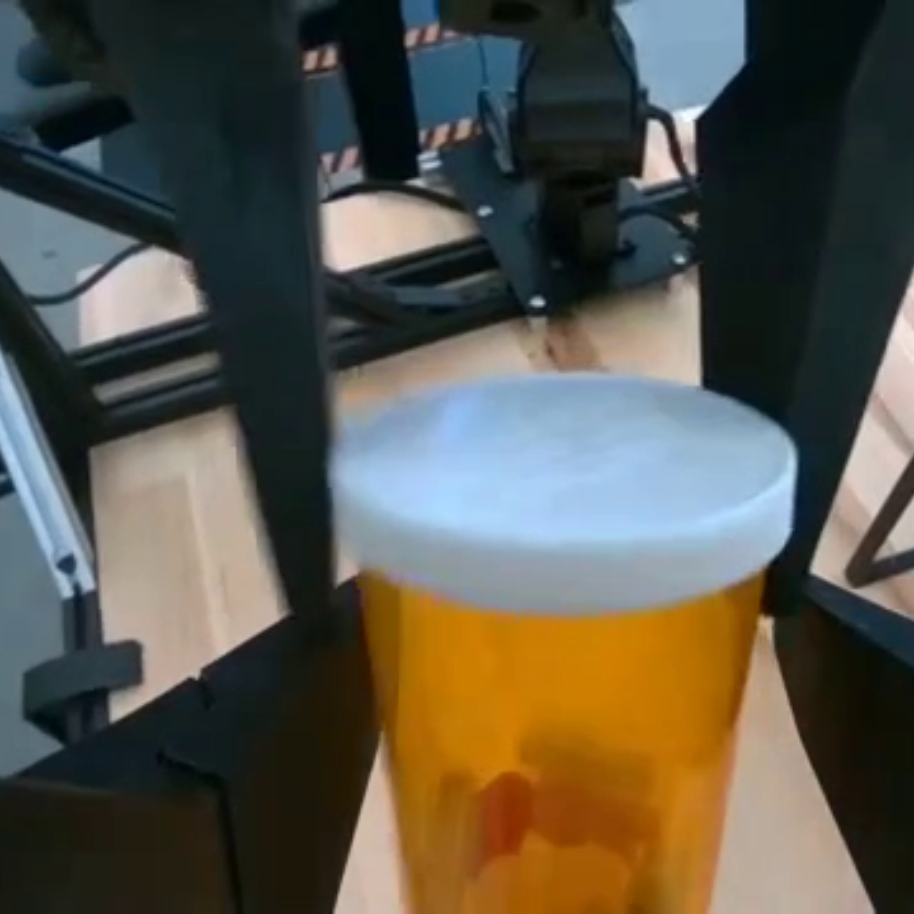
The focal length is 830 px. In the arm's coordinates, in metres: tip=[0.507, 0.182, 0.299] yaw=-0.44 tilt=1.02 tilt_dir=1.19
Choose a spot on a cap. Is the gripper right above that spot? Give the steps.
Cap: at (567, 496)
Going straight down, the gripper lands at: (592, 602)
Gap right in the picture ≈ -0.002 m
Gap up in the picture ≈ -0.011 m, ignoring height (the point only appears above the landing spot because of the viewpoint)
Picture right, in the arm's axes = (cos(yaw), sin(yaw)) = (cos(-0.44), sin(-0.44)) = (0.905, -0.426)
Picture up, in the arm's axes = (-sin(yaw), cos(yaw)) = (0.426, 0.905)
Move = gap right × picture right + gap up × picture up = -0.002 × (0.905, -0.426) + (-0.011) × (0.426, 0.905) = (-0.006, -0.009) m
Target = tip + move = (0.507, 0.182) + (-0.006, -0.009) = (0.501, 0.173) m
Length of the move = √((-0.006)² + (-0.009)²) = 0.011 m
Lined up (within 0.02 m)? 0.011 < 0.02, so yes
